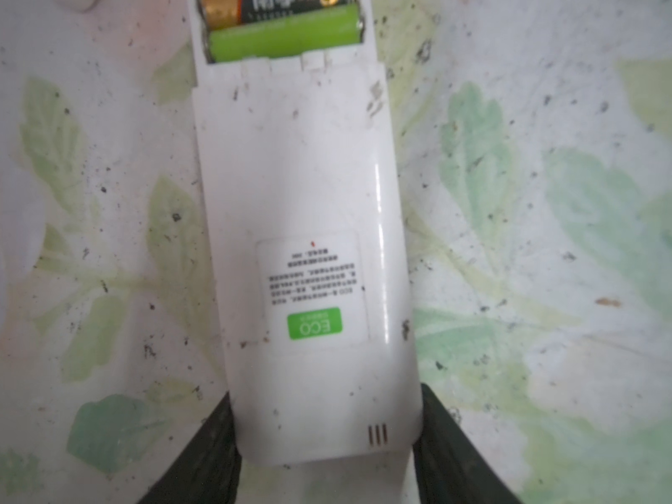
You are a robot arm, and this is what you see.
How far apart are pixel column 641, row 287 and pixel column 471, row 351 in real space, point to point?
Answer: 2.0 in
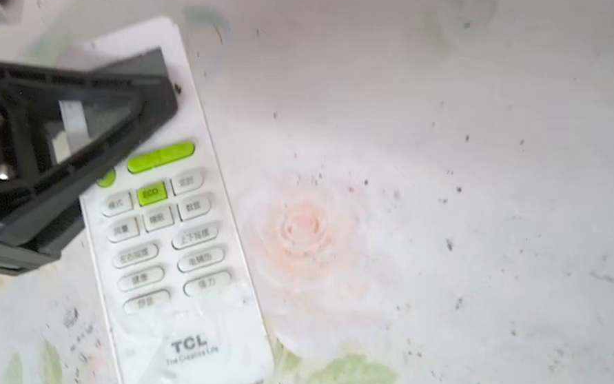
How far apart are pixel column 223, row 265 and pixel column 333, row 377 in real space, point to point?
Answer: 6.6 in
